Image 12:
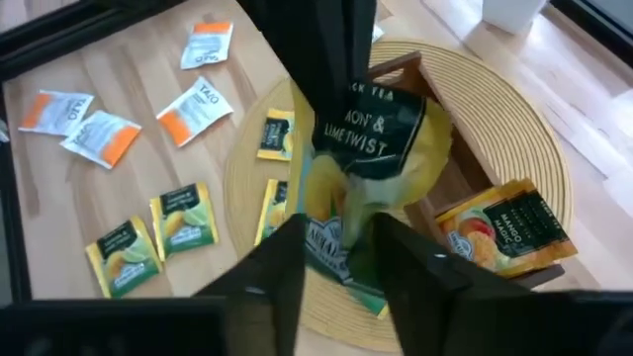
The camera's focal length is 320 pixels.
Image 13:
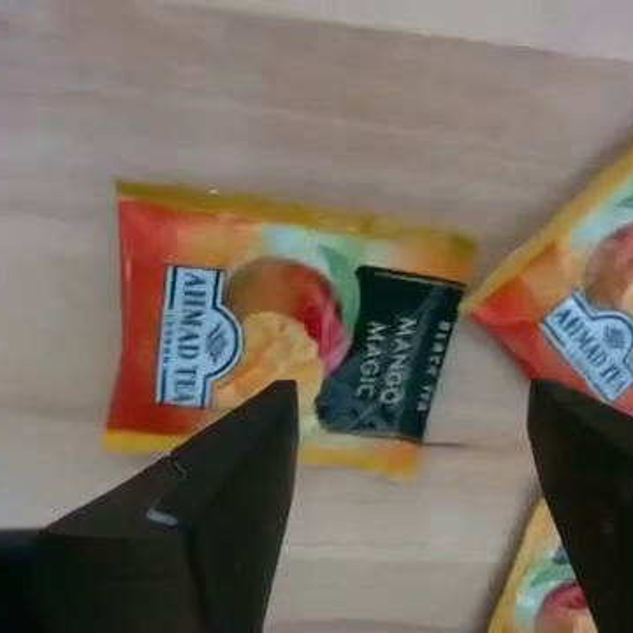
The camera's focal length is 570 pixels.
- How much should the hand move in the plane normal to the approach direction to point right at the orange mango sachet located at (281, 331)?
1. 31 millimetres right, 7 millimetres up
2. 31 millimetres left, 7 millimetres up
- 2
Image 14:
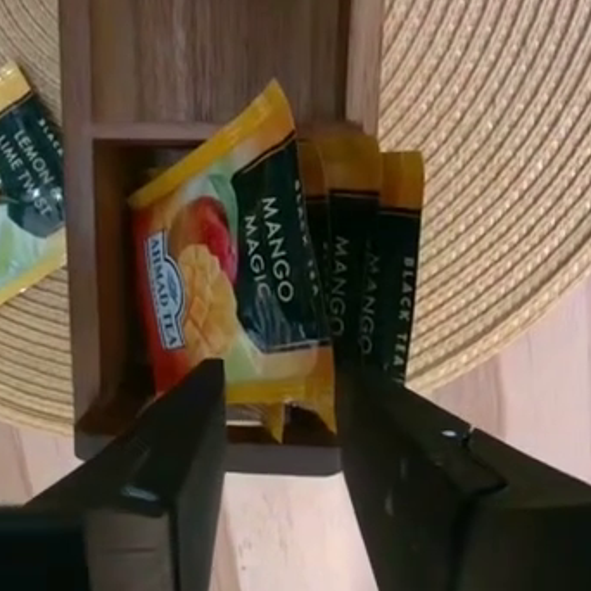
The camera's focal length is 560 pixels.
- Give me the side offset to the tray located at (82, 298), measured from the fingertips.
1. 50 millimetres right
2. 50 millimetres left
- 2
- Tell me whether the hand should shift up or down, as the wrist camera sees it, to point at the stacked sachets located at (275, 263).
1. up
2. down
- 1
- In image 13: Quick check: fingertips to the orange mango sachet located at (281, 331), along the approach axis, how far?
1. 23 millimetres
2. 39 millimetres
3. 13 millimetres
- 1
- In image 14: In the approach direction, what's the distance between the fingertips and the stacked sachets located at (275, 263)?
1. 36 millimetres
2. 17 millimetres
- 2
